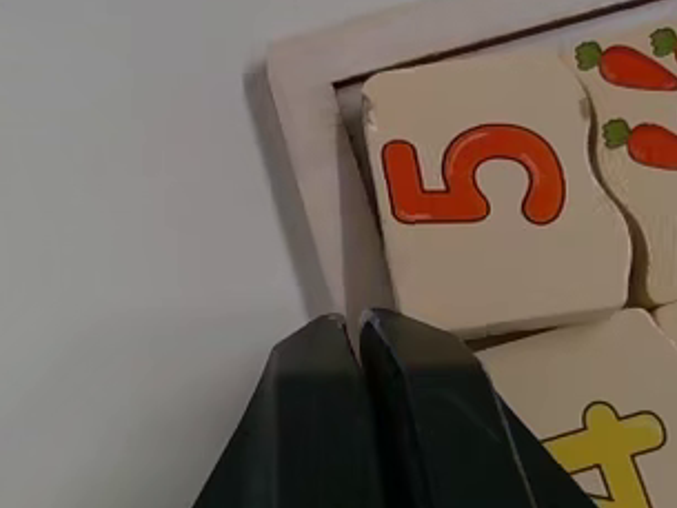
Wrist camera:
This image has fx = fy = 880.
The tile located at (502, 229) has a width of 2.7 cm.
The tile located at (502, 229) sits 10.9 cm from the camera.
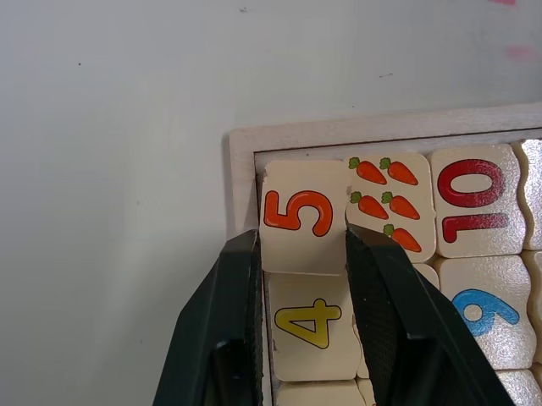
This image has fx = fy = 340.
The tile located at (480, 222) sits 10.5 cm from the camera.
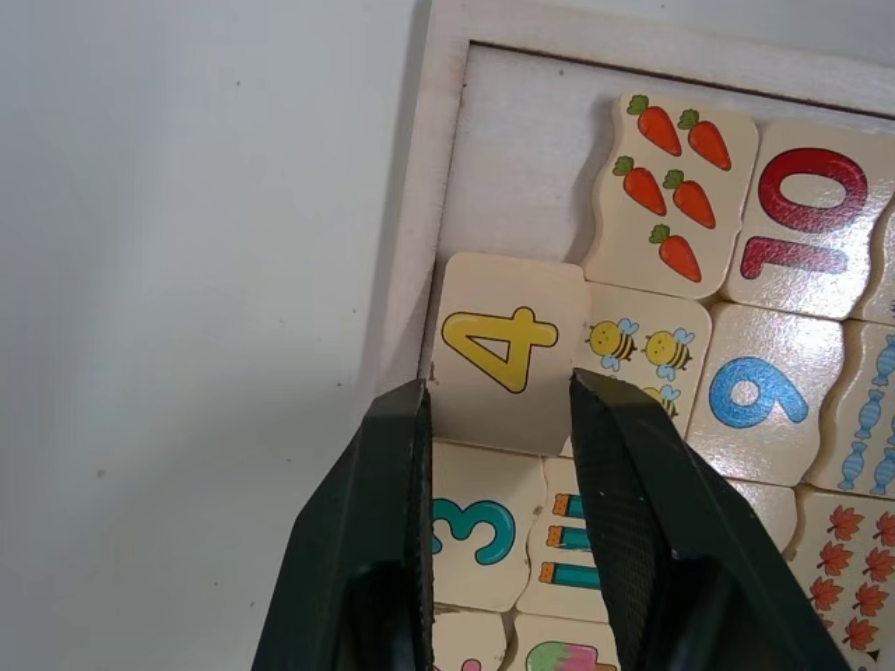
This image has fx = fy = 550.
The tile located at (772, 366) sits 10.9 cm from the camera.
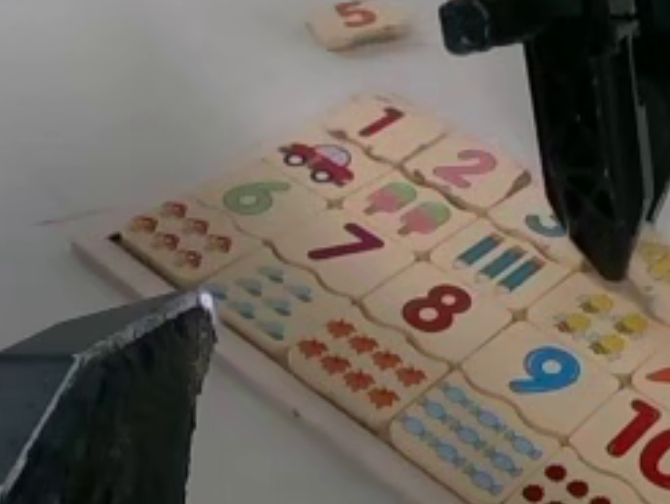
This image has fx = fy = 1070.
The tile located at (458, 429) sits 26.7 cm from the camera.
